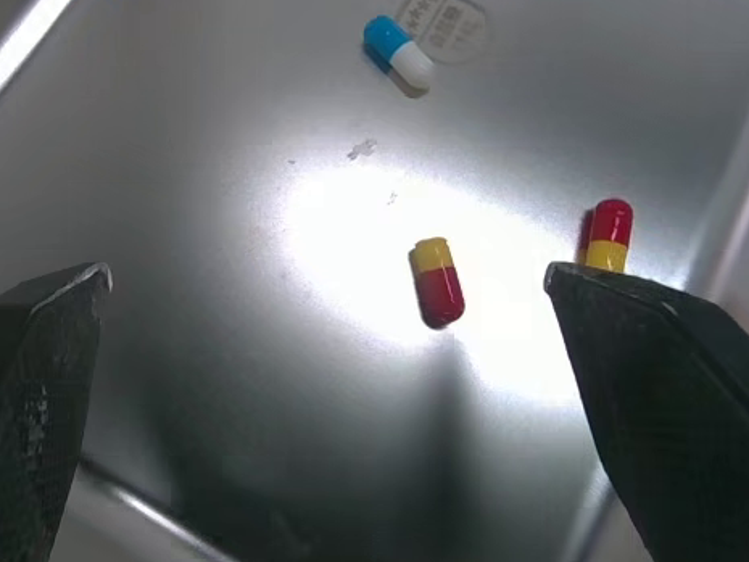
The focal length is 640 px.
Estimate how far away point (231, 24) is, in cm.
15.8
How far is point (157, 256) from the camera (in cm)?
13.9
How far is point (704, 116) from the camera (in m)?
0.14
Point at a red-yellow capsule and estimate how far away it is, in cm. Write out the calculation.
Position in the image: (437, 281)
Edge pixels: (424, 241), (447, 324)
Size in pixels = √((447 − 424)² + (324 − 241)²) = 86 px
Physical size ≈ 1.8 cm
Distance = focal length × physical size / size in pixels = 640 × 1.8 / 86 = 13.4 cm
